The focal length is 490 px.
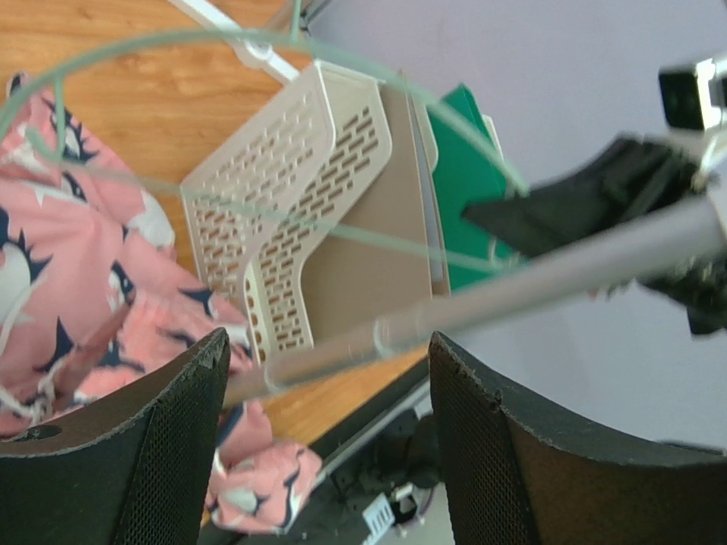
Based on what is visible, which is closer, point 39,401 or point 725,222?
point 725,222

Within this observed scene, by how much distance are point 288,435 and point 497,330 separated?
1.489 ft

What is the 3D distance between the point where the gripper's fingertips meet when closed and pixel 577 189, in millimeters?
208

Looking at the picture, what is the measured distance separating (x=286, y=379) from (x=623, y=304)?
2.094 ft

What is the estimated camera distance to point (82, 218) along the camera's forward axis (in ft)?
1.51

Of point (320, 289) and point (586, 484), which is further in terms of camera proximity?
point (320, 289)

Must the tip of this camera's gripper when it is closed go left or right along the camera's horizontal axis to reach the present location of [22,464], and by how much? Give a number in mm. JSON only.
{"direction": "left", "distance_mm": 23}

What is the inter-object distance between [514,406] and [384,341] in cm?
18.2

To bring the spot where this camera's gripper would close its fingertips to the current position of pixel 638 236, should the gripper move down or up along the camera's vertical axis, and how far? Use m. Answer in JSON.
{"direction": "up", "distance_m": 0.035}

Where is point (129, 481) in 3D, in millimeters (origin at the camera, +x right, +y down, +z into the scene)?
(-35, 31, 70)

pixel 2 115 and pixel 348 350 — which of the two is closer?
pixel 348 350

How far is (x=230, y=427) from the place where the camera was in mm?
523

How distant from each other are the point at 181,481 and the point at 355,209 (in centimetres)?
45.4

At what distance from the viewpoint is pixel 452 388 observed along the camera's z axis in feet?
0.39

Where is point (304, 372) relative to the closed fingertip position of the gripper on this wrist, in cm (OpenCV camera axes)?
(-2.8, 4.4, 16.8)

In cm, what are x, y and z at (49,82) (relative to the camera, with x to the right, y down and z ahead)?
(-33.4, -20.3, 49.9)

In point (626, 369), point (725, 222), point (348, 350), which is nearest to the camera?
point (725, 222)

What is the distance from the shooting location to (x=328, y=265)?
57.0 cm

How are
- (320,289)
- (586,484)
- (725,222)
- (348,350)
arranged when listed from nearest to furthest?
(586,484)
(725,222)
(348,350)
(320,289)

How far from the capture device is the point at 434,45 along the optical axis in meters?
0.84

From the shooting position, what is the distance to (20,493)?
0.153 feet

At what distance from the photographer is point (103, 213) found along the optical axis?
0.52 metres

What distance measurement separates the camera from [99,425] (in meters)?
0.07

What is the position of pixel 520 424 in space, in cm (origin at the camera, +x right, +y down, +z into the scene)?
(2.5, 2.5, 8.1)

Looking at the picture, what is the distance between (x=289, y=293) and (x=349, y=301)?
107 millimetres

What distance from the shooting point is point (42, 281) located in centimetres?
44.4

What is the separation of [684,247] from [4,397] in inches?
17.73
